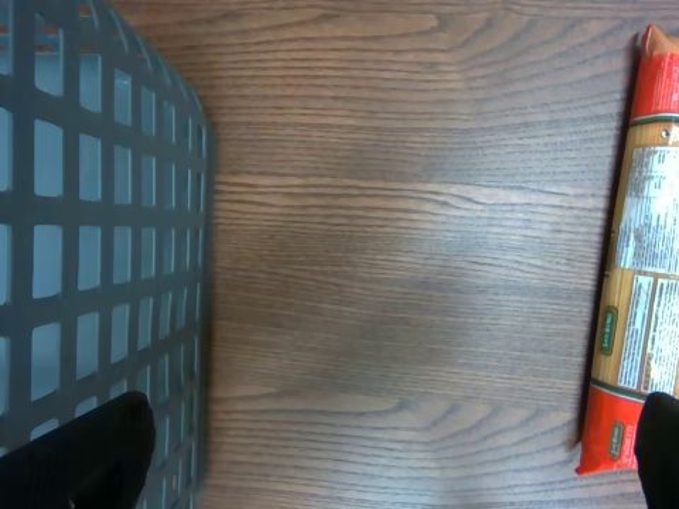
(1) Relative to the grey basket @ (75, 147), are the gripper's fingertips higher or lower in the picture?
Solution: lower
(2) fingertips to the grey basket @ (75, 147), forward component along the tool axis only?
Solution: 4.8 inches
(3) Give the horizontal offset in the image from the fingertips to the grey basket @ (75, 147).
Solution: left: 5.2 inches
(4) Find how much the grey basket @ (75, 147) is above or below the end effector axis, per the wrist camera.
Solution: up: 1.1 inches
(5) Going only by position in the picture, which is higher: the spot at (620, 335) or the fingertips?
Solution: the spot at (620, 335)
